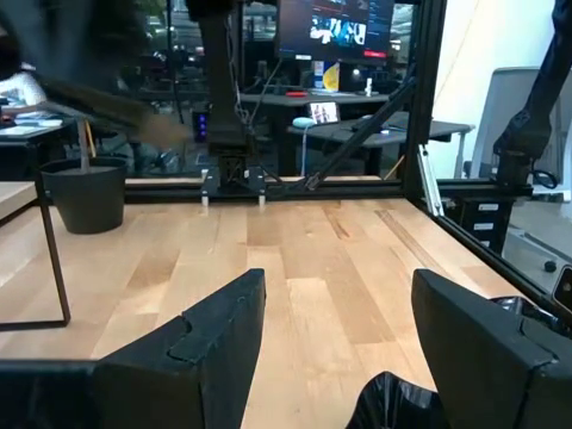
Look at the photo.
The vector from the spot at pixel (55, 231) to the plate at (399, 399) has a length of 0.577 metres.
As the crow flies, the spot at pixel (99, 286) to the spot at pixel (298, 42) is 1.163 metres.
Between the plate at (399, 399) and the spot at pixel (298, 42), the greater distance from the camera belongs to the spot at pixel (298, 42).
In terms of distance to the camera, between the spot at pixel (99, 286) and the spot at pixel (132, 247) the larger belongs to the spot at pixel (132, 247).
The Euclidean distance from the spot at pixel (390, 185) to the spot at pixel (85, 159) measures 0.570 metres.
